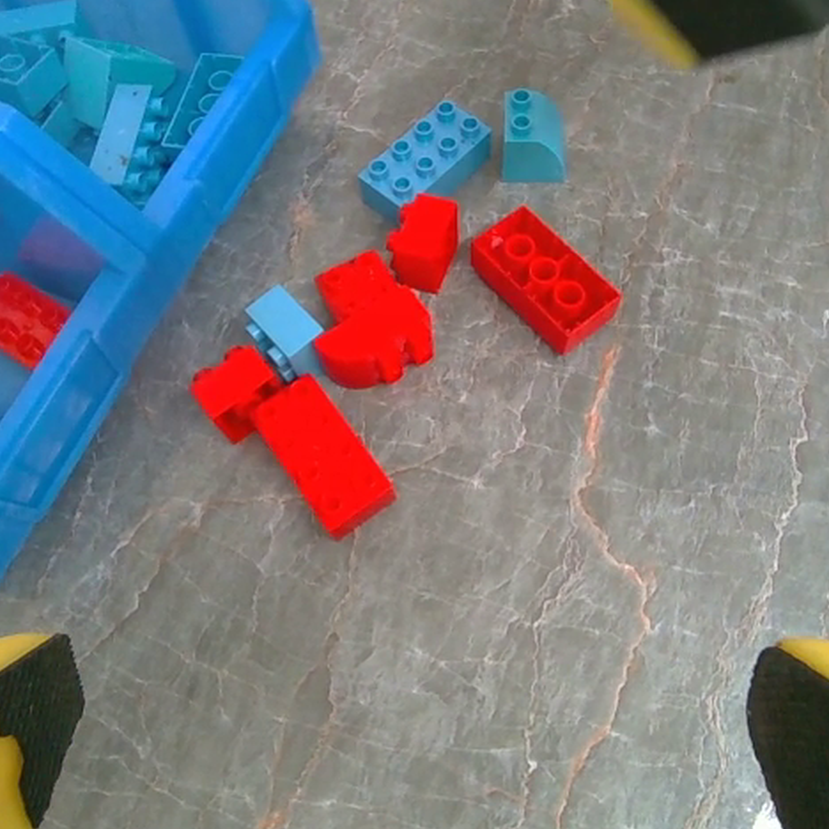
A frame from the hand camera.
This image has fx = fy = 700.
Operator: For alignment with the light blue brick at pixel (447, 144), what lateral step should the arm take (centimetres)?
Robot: Right: 1.4 centimetres
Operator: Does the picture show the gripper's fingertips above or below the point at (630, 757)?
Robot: Above
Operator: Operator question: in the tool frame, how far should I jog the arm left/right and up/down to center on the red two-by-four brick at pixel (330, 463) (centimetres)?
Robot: Left: 3.4 centimetres / down: 7.0 centimetres
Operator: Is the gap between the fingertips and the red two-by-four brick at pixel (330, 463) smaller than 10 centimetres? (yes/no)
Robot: No
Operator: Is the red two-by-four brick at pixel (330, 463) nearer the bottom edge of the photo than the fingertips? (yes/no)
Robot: No
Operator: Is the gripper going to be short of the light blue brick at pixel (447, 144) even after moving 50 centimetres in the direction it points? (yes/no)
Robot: No
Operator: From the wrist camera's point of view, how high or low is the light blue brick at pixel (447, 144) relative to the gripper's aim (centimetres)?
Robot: Up: 4.1 centimetres
